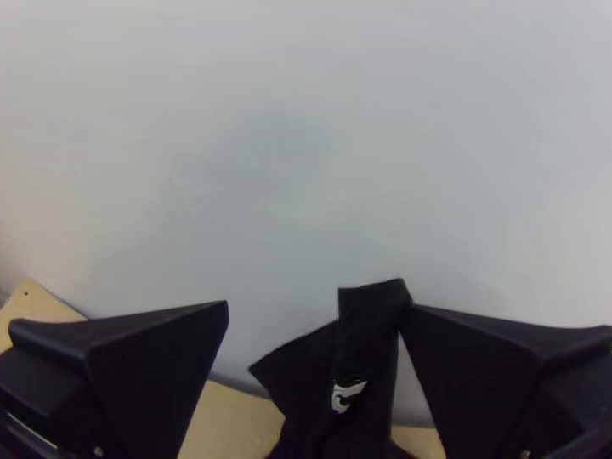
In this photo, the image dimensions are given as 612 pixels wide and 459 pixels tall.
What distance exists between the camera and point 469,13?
126 mm

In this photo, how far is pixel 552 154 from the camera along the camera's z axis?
6.45 inches

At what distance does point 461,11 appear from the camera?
12.7 centimetres

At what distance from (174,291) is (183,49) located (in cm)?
22.9

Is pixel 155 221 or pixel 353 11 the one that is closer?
pixel 353 11

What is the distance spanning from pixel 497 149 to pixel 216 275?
0.26 meters

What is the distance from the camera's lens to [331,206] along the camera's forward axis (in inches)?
8.42

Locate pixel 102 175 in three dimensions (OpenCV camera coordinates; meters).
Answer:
(-0.185, -0.050, 0.217)

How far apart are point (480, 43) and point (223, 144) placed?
19.0 centimetres

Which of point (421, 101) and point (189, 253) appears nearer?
point (421, 101)

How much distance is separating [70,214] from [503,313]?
48.4 cm

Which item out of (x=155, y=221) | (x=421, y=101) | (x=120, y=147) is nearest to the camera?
(x=421, y=101)

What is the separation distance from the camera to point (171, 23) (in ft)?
0.49

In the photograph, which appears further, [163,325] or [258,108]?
[258,108]

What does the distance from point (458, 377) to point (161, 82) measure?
0.766 ft

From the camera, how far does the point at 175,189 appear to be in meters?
0.22

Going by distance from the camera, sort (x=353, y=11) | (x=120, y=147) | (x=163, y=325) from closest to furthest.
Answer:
(x=163, y=325) < (x=353, y=11) < (x=120, y=147)

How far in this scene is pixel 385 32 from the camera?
0.14m

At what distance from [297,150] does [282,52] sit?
67mm

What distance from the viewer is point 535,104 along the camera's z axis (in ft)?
0.49

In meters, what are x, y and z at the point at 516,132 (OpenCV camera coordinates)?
(0.150, -0.071, 0.162)

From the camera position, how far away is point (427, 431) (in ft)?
1.13

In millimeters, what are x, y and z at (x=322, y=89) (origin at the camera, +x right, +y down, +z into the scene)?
(10, -88, 170)
